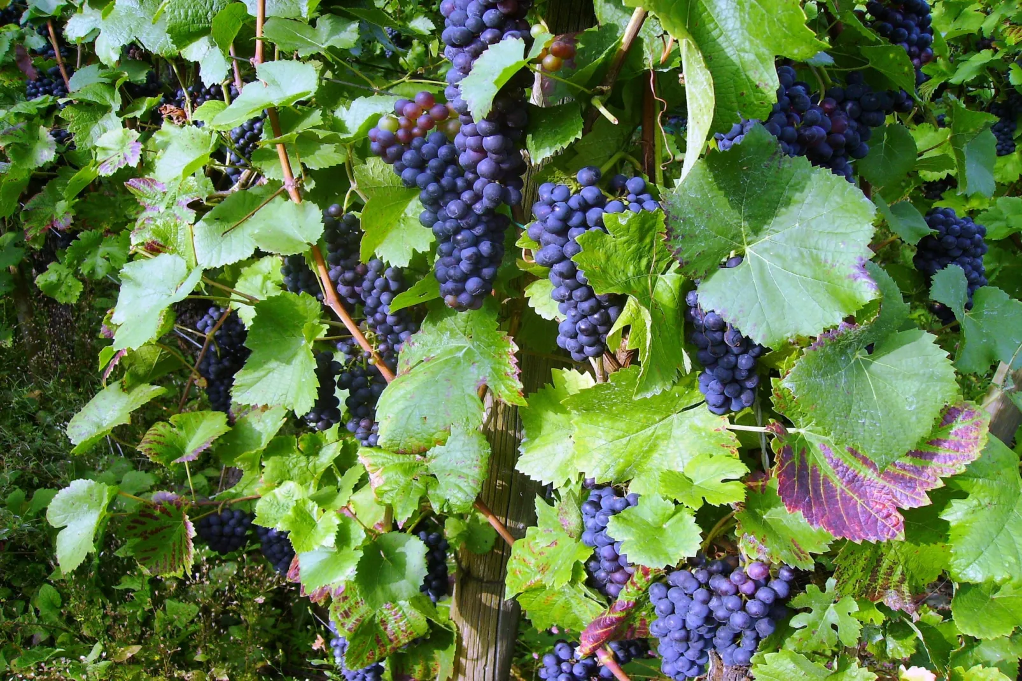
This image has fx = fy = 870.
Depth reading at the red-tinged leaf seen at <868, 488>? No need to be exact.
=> Roughly 649 mm from the viewpoint.
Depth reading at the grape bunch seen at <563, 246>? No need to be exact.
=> Roughly 637 mm from the viewpoint.
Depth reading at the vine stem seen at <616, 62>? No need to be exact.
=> Roughly 657 mm from the viewpoint.
